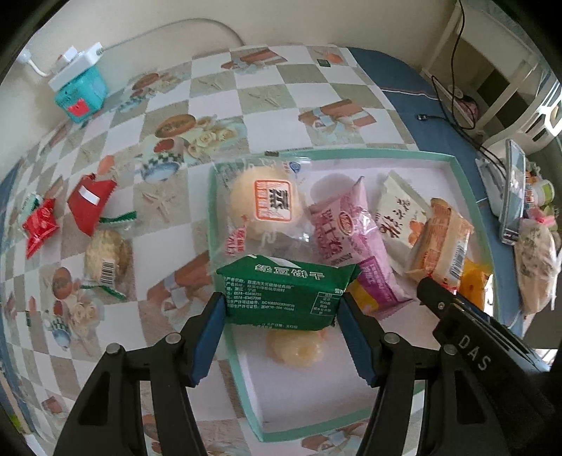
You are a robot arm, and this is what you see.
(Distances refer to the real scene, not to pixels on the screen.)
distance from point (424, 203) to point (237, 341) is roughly 22.1 centimeters
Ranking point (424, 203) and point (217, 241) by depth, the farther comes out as point (424, 203).
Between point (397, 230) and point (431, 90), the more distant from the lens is point (431, 90).
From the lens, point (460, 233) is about 15.4 centimeters away.
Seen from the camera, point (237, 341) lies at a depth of 15.8 centimeters.
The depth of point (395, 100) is 25.2 centimeters.
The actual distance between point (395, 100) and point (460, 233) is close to 23.7 centimeters.
